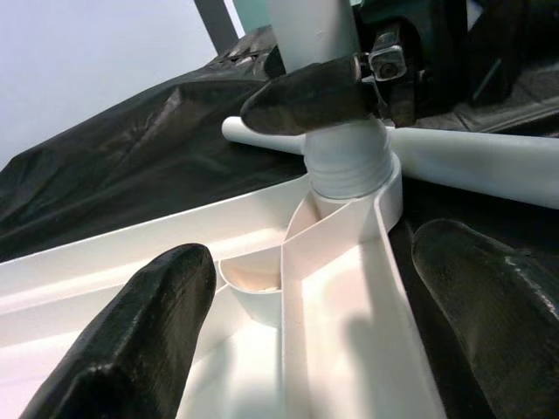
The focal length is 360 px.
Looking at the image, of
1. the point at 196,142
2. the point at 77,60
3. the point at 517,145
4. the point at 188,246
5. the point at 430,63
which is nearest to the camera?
the point at 188,246

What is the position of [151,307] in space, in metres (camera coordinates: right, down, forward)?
(-0.025, 0.019, 0.066)

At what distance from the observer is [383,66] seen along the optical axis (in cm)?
12.3

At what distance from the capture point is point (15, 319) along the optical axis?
205 millimetres

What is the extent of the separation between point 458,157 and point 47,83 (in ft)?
1.604

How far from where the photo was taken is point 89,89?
19.26 inches

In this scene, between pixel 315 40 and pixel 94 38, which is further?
pixel 94 38

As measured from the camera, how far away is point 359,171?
0.183m

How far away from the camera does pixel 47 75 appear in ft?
1.467

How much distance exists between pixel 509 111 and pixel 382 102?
0.467 feet

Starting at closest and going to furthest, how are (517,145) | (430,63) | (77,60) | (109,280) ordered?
(430,63) < (517,145) < (109,280) < (77,60)

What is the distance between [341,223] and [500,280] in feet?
0.368

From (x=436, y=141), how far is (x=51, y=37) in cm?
48.8

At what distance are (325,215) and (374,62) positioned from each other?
0.317ft

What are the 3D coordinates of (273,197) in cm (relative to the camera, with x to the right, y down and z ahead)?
(-0.8, -0.6, 22.4)

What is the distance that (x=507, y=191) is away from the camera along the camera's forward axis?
7.22 inches

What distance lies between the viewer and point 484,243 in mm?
76

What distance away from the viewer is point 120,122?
39.4 cm

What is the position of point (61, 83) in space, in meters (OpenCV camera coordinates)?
(-0.294, -0.162, 0.461)

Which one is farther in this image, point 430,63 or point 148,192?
point 148,192

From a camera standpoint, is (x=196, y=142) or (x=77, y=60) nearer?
(x=196, y=142)

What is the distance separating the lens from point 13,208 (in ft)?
1.107

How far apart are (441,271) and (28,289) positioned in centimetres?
30.7
